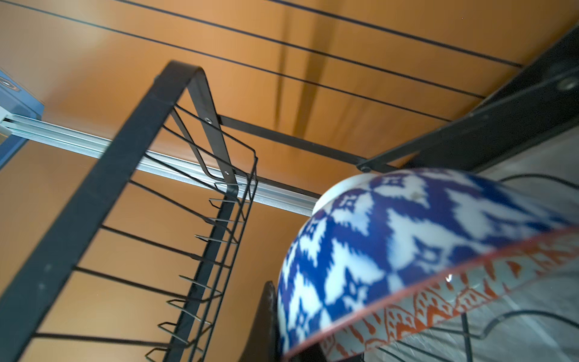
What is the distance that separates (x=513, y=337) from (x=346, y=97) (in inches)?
9.36

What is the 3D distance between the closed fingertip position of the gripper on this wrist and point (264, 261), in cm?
43.2

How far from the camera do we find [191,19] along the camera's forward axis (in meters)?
0.221

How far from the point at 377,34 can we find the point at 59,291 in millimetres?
263

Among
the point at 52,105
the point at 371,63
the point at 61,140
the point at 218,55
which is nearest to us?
the point at 371,63

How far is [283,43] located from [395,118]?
167 millimetres

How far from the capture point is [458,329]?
0.534ft

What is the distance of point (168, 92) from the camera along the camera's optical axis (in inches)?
4.47

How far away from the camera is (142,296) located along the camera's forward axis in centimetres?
44.5

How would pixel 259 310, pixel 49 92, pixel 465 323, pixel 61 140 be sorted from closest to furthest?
pixel 259 310 < pixel 465 323 < pixel 49 92 < pixel 61 140

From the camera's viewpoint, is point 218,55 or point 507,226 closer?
point 507,226

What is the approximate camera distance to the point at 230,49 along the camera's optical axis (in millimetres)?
241

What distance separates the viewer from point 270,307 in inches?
2.91

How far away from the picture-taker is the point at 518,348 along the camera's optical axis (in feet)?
0.411

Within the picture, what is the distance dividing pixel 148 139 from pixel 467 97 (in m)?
0.300

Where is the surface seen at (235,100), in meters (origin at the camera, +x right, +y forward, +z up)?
(-0.072, 0.310, 0.107)

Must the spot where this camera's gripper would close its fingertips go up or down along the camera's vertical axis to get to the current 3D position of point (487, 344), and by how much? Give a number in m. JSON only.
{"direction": "down", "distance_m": 0.060}

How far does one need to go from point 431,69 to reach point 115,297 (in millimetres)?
662

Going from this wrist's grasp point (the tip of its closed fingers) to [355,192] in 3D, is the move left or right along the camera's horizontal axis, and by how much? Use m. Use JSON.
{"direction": "right", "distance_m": 0.026}

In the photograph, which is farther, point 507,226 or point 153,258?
point 153,258

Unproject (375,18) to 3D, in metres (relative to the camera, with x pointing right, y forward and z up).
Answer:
(0.083, 0.181, 0.131)

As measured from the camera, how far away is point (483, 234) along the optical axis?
0.044 meters

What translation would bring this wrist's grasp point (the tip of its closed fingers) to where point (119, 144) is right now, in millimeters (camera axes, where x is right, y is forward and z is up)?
(-78, 4, 64)

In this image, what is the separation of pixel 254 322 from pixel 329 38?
229mm

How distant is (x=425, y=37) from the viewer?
0.184 m

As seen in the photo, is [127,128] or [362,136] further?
[362,136]

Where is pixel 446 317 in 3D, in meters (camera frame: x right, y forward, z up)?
(0.090, 0.111, -0.073)
